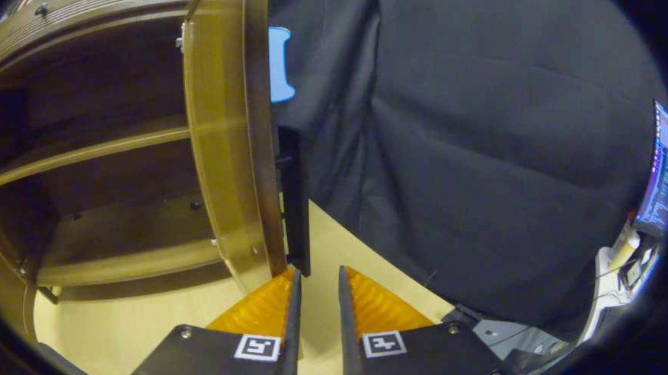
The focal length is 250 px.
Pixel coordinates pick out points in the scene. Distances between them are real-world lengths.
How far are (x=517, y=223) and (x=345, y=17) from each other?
102.4cm

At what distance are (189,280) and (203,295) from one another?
0.232 ft

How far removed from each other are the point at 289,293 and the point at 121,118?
0.577 m

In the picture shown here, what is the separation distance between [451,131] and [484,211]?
0.311 m

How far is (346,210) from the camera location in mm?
1151

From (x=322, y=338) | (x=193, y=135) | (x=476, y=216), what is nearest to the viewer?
(x=193, y=135)

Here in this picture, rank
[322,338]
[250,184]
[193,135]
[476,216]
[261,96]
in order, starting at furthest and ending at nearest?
[476,216] > [322,338] > [193,135] > [250,184] > [261,96]

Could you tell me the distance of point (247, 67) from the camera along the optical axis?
9.4 cm

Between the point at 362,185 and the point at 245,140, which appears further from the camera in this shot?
the point at 362,185

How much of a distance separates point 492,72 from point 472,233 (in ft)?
1.935

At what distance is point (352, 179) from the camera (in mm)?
1085

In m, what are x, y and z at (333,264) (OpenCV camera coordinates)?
(0.001, 0.203, 0.543)

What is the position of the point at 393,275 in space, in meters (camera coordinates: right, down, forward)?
(0.131, 0.217, 0.487)

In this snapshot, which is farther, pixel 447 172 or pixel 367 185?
pixel 367 185

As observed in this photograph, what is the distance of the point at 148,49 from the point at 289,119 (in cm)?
54.6

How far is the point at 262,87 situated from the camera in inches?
3.95

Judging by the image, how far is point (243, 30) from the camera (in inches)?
3.35

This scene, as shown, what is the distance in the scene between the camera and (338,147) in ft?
3.143

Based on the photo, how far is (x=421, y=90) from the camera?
2.403 ft

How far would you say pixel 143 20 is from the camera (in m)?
0.172

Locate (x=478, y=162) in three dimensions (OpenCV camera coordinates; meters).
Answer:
(0.454, -0.079, 0.664)

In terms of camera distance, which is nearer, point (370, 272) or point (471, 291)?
point (370, 272)

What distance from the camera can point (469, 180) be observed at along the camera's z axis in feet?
2.306
